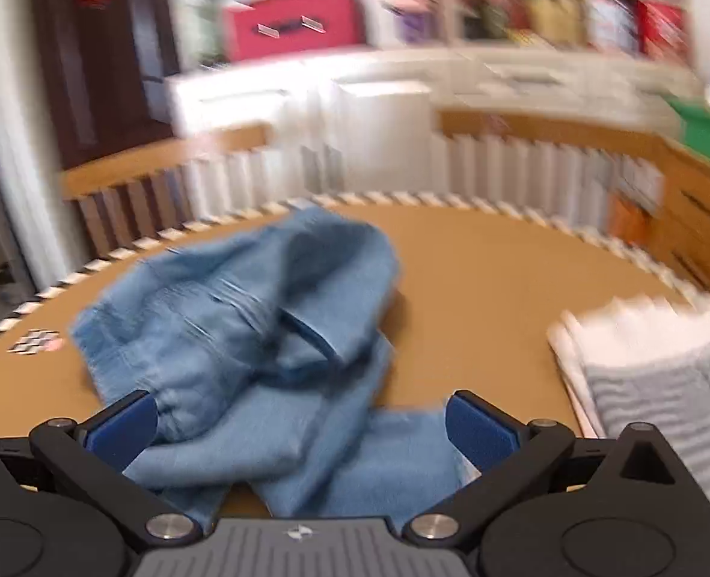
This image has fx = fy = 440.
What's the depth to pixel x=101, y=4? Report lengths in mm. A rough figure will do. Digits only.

1474

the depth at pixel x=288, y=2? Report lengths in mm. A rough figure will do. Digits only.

1126

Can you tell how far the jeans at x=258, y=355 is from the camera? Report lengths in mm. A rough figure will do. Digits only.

344

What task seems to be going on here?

The gripper seems to be handling or folding laundry on a table.

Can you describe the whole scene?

A black gripper with blue pads is held over a brown table with a black-and-white patterned edge. A crumpled piece of blue denim clothing lies on the table, with striped fabric to the right. Wooden chairs and a white cabinet with blurry items on top are in the background.

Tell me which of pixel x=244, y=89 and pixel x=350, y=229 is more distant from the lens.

pixel x=244, y=89

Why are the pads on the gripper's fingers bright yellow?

They aren't yellow; they're blue.

